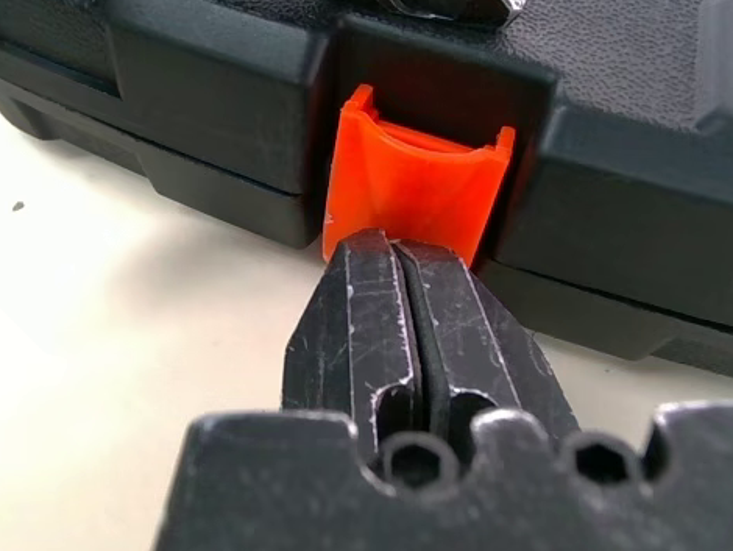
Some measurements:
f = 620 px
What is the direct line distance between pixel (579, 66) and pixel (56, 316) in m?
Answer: Somewhere around 0.113 meters.
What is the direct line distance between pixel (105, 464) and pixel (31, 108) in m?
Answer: Somewhere around 0.084 meters.
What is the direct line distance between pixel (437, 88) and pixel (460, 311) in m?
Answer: Somewhere around 0.040 meters.
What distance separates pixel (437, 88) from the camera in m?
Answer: Close to 0.095 meters.
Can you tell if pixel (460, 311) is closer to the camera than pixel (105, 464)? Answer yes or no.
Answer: Yes
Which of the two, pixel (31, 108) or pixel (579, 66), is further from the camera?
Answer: Pixel (31, 108), I'd say.
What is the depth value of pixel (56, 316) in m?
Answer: Estimated at 0.131 meters.
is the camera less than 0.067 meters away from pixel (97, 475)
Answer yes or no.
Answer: No
